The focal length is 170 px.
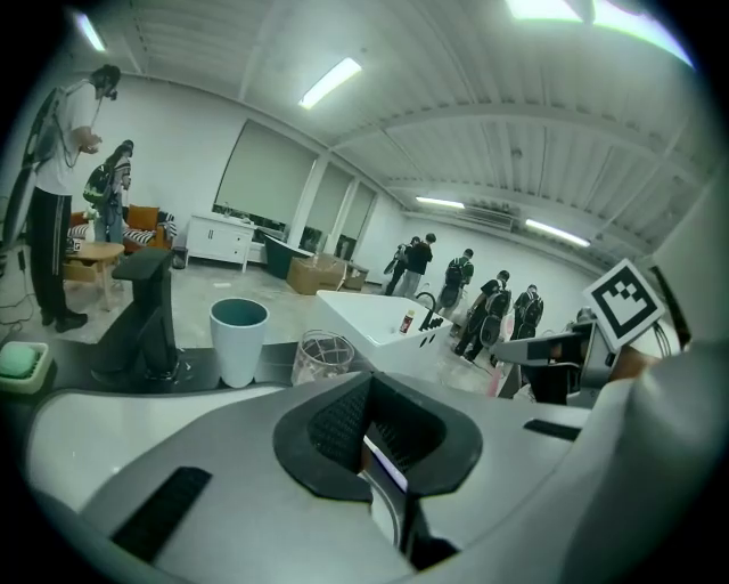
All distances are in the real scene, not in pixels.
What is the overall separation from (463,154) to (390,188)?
2210 mm

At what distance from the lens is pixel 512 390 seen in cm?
69.5

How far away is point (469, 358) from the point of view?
2.31 meters

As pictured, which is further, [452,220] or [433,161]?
[452,220]

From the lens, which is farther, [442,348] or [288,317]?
[442,348]

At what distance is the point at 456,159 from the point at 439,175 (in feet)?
2.23

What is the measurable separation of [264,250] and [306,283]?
4.153 feet

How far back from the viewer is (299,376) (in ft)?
0.79

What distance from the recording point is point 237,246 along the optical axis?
222.3cm

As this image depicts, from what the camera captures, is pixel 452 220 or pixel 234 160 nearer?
pixel 234 160

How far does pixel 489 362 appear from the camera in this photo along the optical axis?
2.55 meters

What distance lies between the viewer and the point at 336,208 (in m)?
3.75

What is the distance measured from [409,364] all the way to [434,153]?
119.48 inches

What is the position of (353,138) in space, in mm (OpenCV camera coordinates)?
(-260, -2487, 2284)

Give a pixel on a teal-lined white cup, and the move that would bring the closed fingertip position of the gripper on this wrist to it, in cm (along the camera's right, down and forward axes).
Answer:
[237,339], offset (-16.3, 0.5, 6.0)

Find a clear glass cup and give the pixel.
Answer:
[322,357]

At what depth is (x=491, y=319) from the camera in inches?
79.74

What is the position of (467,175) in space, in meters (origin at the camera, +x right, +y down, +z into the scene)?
(1.704, -1.997, 2.427)

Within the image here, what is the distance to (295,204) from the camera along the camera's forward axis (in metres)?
3.12
